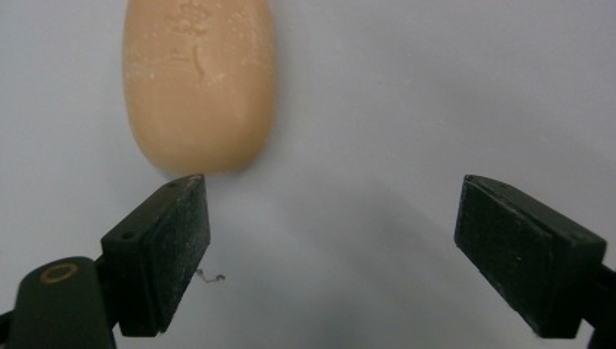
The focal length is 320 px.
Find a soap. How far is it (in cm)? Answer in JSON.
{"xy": [199, 61], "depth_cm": 11.1}
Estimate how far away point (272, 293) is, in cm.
12.7
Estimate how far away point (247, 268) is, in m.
0.128
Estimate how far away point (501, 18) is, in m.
0.135
